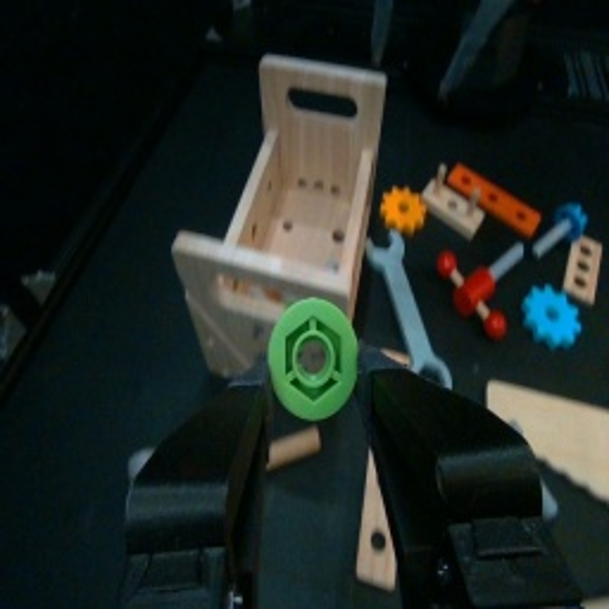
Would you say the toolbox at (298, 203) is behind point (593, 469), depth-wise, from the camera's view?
Yes

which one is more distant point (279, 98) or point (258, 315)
Point (279, 98)

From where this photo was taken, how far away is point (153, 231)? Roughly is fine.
446 mm

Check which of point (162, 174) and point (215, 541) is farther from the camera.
Point (162, 174)

